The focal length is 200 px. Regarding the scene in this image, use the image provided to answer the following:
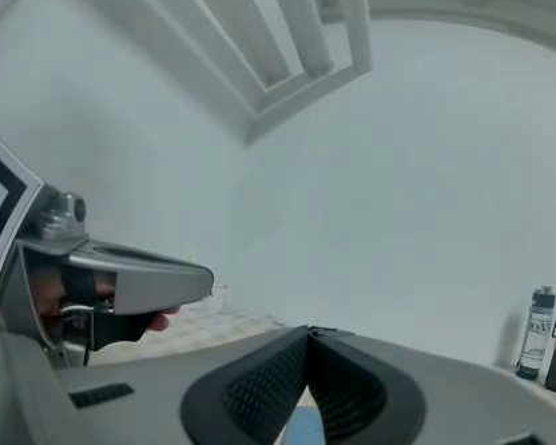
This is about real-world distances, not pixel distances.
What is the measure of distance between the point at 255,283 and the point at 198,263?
8.85 inches

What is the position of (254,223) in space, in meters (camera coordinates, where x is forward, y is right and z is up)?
(0.783, -0.091, -0.005)

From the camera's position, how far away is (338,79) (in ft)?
2.561

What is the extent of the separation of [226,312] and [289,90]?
3.304 feet

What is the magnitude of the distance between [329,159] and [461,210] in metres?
0.484

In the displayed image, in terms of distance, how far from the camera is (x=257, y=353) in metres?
0.072

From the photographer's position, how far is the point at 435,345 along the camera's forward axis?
42.0 cm

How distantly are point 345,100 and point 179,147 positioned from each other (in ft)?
2.175

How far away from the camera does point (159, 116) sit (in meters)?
0.543

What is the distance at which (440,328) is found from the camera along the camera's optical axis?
426 millimetres

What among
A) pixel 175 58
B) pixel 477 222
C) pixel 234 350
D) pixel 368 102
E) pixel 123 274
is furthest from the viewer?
pixel 368 102

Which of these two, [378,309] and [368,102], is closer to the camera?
[378,309]

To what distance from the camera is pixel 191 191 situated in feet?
2.259

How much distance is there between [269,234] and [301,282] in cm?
21.2

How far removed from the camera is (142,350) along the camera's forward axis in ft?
1.094

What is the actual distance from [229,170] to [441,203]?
2.633ft

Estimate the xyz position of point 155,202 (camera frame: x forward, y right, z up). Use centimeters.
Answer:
(57.3, -36.9, 6.1)

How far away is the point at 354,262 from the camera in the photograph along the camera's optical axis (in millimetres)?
586

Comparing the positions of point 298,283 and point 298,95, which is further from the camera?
point 298,95

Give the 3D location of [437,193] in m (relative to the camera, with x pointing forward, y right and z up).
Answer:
(0.511, 0.497, 0.097)

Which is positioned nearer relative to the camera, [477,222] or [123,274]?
[123,274]

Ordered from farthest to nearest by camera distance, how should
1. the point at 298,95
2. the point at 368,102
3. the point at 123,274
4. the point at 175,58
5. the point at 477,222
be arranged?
the point at 298,95 > the point at 368,102 > the point at 175,58 > the point at 477,222 > the point at 123,274

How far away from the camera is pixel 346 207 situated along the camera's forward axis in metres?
0.637
